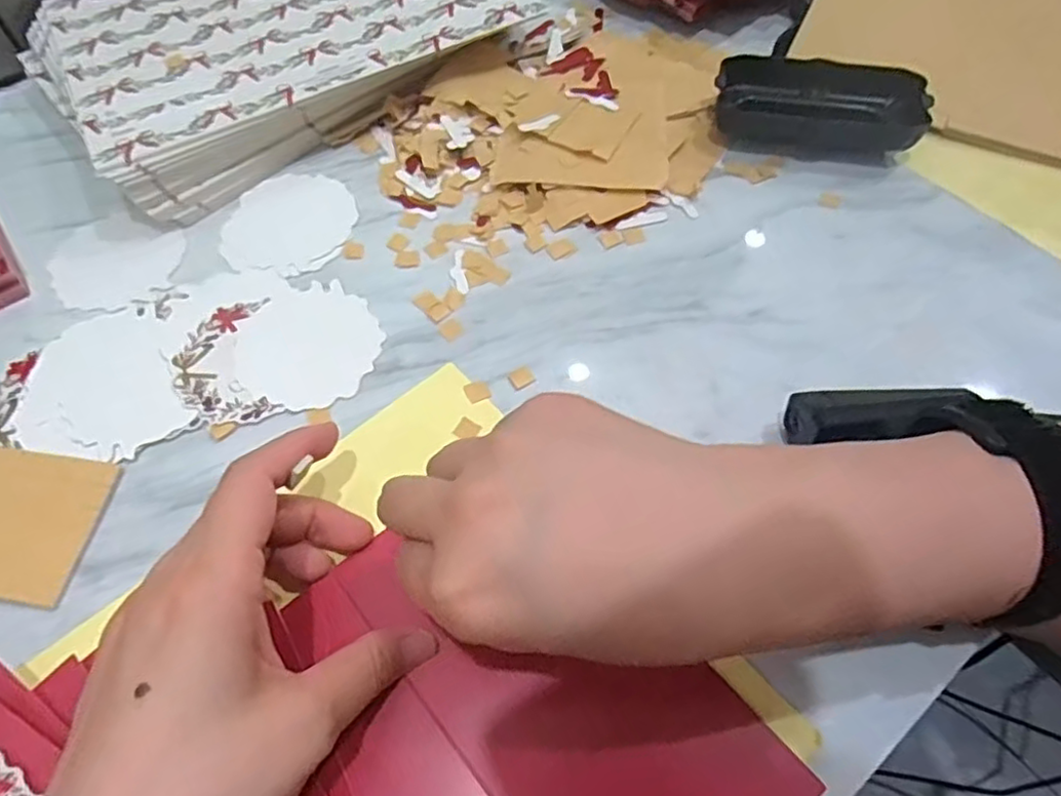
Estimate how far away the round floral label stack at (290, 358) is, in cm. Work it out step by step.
Opposite edges: (172, 354), (379, 354)
Actual size ~ 9.9 cm
Size in pixels = 379 - 172 = 207 px
Focal length ~ 670 px
Distance = focal length * actual size / size in pixels = 670 * 9.9 / 207 = 32.0 cm
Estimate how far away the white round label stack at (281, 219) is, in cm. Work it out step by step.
Opposite edges: (223, 224), (355, 224)
Actual size ~ 7.2 cm
Size in pixels = 355 - 223 = 132 px
Distance = focal length * actual size / size in pixels = 670 * 7.2 / 132 = 36.5 cm
